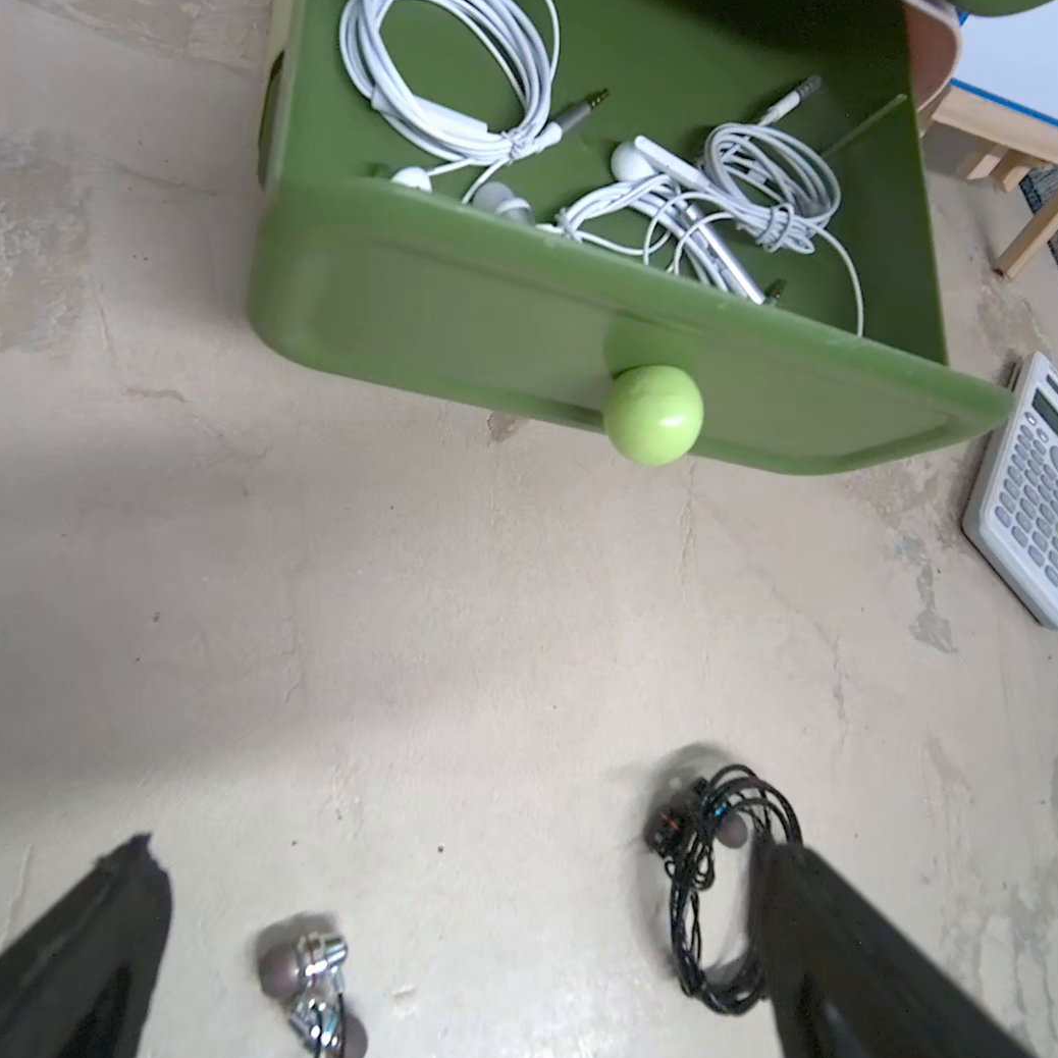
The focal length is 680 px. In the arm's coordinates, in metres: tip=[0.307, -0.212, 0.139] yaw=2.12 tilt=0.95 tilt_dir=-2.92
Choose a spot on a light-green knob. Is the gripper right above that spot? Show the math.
Light-green knob: pixel (655, 414)
Going straight down, the gripper lands at: (300, 844)
Offset right in the image ≈ 0.052 m
Offset up in the image ≈ 0.087 m
Image right, in the arm's axes = (cos(yaw), sin(yaw)) = (cos(2.12), sin(2.12)) = (-0.522, 0.853)
Image up, in the arm's axes = (-sin(yaw), cos(yaw)) = (-0.853, -0.522)
Move = offset right × image right + offset up × image up = 0.052 × (-0.522, 0.853) + 0.087 × (-0.853, -0.522) = (-0.101, -0.001) m
Target = tip + move = (0.307, -0.212) + (-0.101, -0.001) = (0.206, -0.213) m
Length of the move = √((-0.101)² + (-0.001)²) = 0.101 m
Lined up (within 0.02 m)? 0.101 ≥ 0.02, so no
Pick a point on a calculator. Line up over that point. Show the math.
Calculator: pixel (1036, 498)
Going straight down, the gripper lands at: (300, 844)
Offset right in the image ≈ 0.394 m
Offset up in the image ≈ 0.160 m
Image right, in the arm's axes = (cos(yaw), sin(yaw)) = (cos(2.12), sin(2.12)) = (-0.522, 0.853)
Image up, in the arm's axes = (-sin(yaw), cos(yaw)) = (-0.853, -0.522)
Move = offset right × image right + offset up × image up = 0.394 × (-0.522, 0.853) + 0.160 × (-0.853, -0.522) = (-0.342, 0.253) m
Target = tip + move = (0.307, -0.212) + (-0.342, 0.253) = (-0.035, 0.041) m
Length of the move = √((-0.342)² + 0.253²) = 0.425 m
Lined up before the move (within 0.02 m)? 0.425 ≥ 0.02, so no
